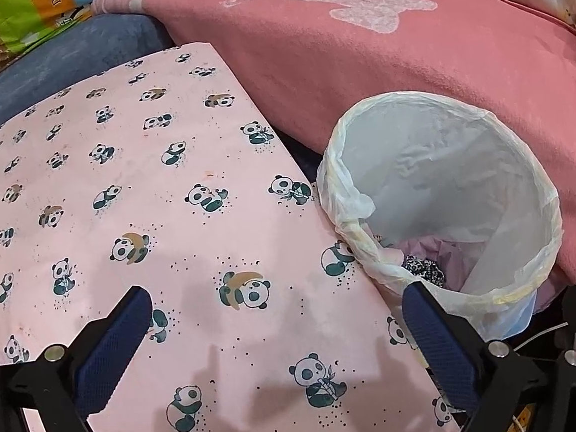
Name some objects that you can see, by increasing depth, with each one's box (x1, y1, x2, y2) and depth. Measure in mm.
pink cloth: [395, 236, 472, 292]; 346 mm
white lined trash bin: [317, 91, 562, 340]; 383 mm

